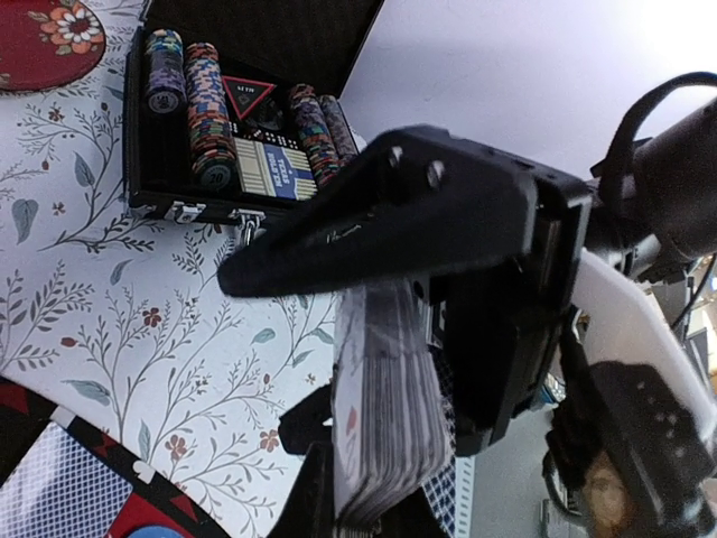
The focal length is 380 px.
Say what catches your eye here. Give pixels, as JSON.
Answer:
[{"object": "dark-red plate", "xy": [45, 39]}]

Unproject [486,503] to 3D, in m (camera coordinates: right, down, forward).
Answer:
(0.173, 0.315, 0.415)

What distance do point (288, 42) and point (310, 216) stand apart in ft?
1.295

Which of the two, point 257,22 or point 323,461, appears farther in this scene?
point 257,22

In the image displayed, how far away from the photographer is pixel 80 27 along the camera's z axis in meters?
0.247

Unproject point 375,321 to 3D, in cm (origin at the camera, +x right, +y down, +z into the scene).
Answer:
(0.4, 1.2, 8.3)

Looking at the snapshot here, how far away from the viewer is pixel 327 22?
429 mm

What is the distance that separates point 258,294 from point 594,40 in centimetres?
62.8

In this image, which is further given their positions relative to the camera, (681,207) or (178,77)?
(178,77)

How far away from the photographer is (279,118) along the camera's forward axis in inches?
16.38

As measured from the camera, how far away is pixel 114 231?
0.769 feet

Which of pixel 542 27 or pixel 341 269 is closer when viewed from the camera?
pixel 341 269

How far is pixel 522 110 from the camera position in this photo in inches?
21.85

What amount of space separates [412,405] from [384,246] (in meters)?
0.038

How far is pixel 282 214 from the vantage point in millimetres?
328

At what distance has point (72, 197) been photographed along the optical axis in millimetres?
216

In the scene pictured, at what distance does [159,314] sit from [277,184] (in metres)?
0.165

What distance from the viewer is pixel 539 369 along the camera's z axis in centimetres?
12.3
